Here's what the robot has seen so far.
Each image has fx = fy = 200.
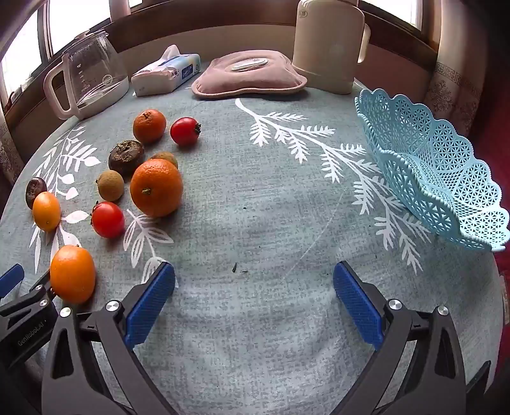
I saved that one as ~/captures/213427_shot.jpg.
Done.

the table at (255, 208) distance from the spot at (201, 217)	3.8 cm
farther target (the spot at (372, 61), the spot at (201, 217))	The spot at (372, 61)
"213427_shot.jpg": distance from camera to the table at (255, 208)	13.5 cm
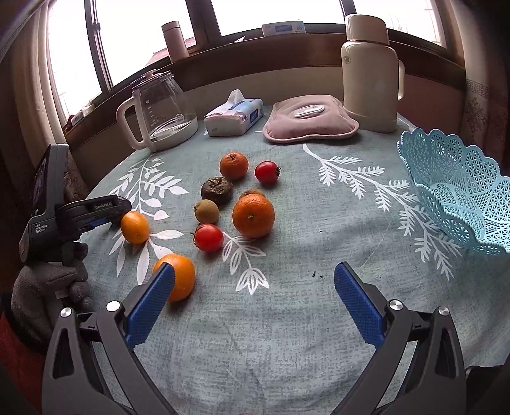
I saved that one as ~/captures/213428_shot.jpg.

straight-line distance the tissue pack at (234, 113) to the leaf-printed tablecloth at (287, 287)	34.1 cm
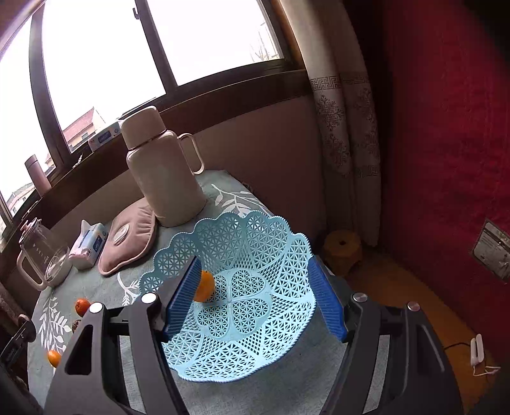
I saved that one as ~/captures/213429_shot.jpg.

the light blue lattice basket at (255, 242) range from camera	26.2 cm
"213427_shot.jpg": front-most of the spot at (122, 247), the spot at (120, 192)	The spot at (122, 247)
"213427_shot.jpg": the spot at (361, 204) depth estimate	13.7 cm
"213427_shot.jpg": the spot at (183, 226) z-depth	12.8 cm
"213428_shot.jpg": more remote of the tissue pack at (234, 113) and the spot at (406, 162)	The tissue pack at (234, 113)
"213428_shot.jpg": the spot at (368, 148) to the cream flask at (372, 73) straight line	15.4 cm
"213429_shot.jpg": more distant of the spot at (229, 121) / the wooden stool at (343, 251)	The wooden stool at (343, 251)
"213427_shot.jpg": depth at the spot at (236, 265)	11.3 cm
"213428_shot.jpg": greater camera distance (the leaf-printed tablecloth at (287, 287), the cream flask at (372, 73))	The cream flask
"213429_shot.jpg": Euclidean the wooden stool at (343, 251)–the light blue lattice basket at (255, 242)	77.4 cm
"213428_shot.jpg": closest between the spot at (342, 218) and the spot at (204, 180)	The spot at (342, 218)
